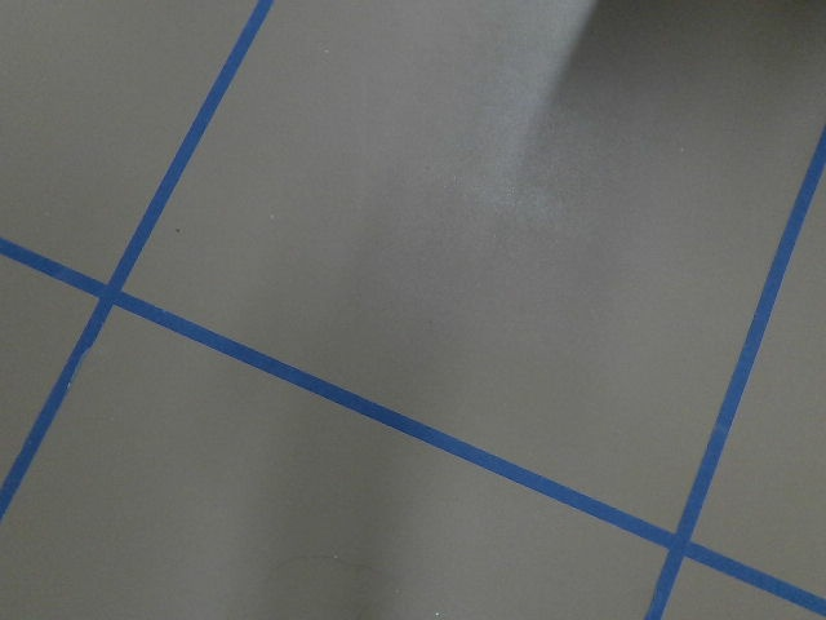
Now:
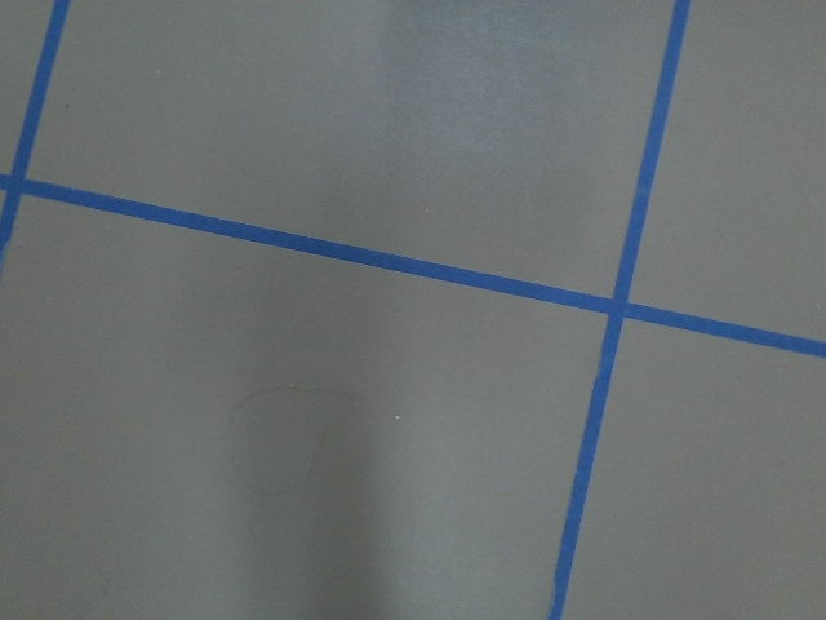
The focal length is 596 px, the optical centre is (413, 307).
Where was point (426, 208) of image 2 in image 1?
[504, 402]
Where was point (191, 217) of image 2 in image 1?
[272, 363]
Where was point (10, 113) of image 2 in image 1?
[122, 225]
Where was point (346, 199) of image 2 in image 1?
[427, 376]
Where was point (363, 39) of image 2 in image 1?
[474, 226]
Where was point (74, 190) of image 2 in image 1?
[164, 312]
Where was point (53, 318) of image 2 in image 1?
[111, 435]
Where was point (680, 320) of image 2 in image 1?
[741, 571]
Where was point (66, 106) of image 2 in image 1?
[177, 230]
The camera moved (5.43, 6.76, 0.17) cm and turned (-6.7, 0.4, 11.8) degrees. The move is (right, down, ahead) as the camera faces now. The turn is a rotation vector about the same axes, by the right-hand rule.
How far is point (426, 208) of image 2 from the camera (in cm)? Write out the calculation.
In image 1: (504, 402)
Lens distortion: small
Without the rotation = (504, 402) rotated by (6.7, -0.4, -11.8) degrees = (509, 312)
Shift in y = 312 - 208 = 104 px
Pixels from centre = 312 - 307 = 5 px
Depth = (focal length * move down - pixels from centre * move ahead) / shift = (596 * 6.76 - 5 * 0.17) / 104 = (4028.96 - 0.85) / 104 = 4028.11 / 104 = 38.7 cm
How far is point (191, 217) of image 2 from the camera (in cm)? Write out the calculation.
In image 1: (272, 363)
Lens distortion: small
Without the rotation = (272, 363) rotated by (6.7, -0.4, -11.8) degrees = (276, 322)
Shift in y = 322 - 217 = 105 px
Pixels from centre = 322 - 307 = 15 px
Depth = (focal length * move down - pixels from centre * move ahead) / shift = (596 * 6.76 - 15 * 0.17) / 105 = (4028.96 - 2.55) / 105 = 4026.41 / 105 = 38.3 cm
